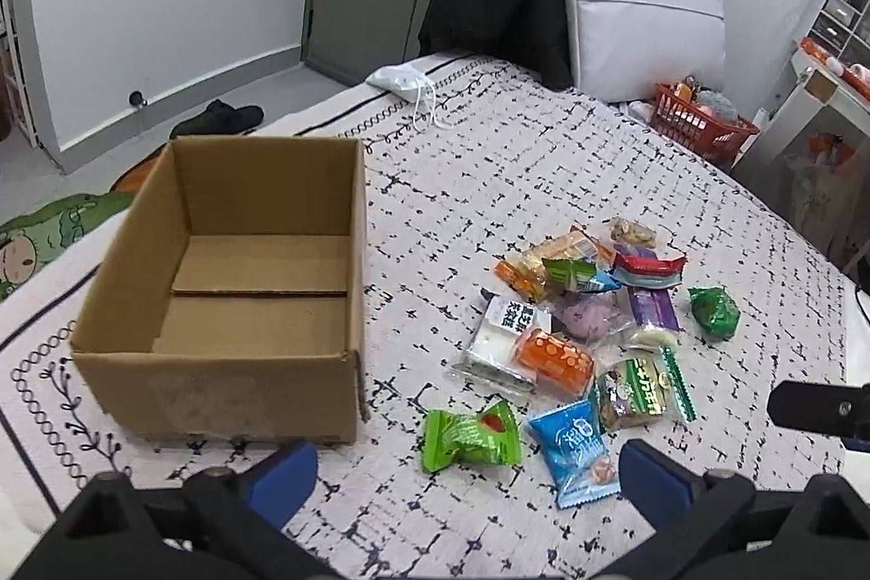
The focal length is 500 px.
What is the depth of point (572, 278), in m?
0.383
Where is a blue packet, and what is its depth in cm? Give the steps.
Location: (575, 448)
Edge pixels: (546, 465), (605, 445)
Apparent span = sqrt((605 - 546)^2 + (465 - 445)^2) = 62 px
Actual span: about 4.1 cm
Depth = focal length * actual span / apparent span = 500 * 4.1 / 62 = 33.1 cm
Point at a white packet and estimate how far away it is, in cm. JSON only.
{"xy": [507, 330], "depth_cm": 35.8}
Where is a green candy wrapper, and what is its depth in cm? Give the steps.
Location: (470, 435)
Edge pixels: (423, 440), (519, 432)
Apparent span = sqrt((519 - 423)^2 + (440 - 432)^2) = 96 px
Actual span: about 6.1 cm
Depth = focal length * actual span / apparent span = 500 * 6.1 / 96 = 31.8 cm
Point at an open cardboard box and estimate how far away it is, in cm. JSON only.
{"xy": [235, 289], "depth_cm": 35.3}
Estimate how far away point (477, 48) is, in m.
0.685
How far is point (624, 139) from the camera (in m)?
0.626
